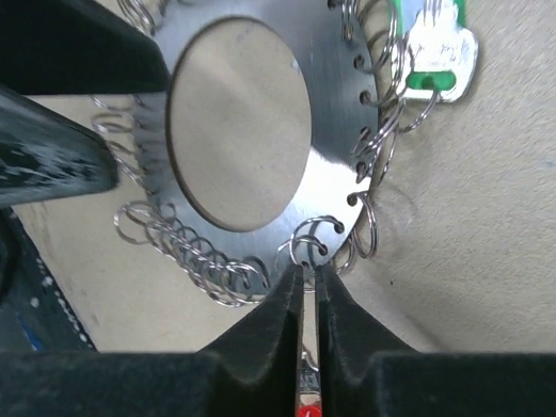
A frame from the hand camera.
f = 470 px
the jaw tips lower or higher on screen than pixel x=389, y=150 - lower
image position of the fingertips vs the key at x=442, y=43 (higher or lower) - lower
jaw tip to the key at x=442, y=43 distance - 8.0 cm
